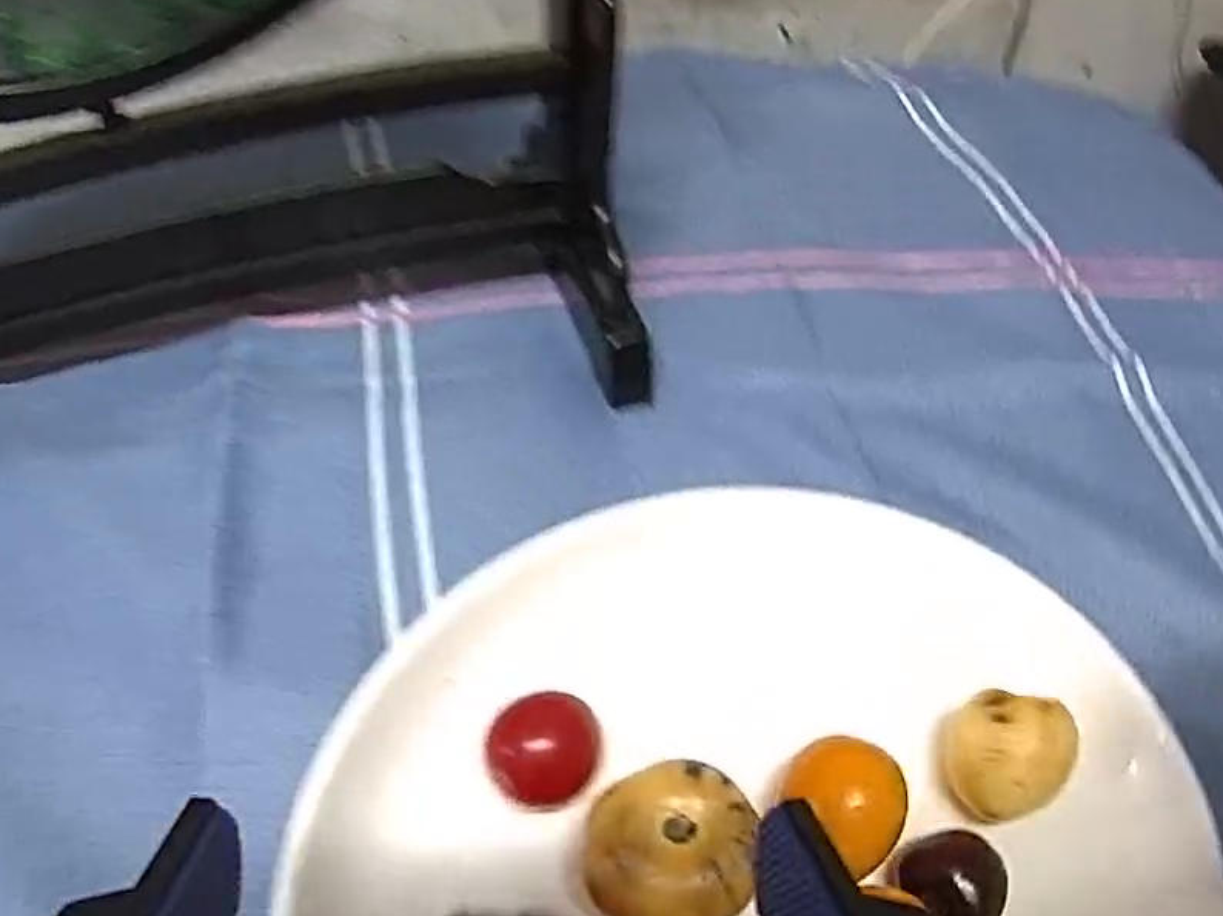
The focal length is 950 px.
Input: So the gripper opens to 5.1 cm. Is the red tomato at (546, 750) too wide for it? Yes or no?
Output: No
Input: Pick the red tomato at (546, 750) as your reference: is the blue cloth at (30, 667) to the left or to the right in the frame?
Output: Left
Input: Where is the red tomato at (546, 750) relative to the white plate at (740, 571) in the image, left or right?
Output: Left
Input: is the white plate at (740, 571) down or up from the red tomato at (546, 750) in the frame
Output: Up
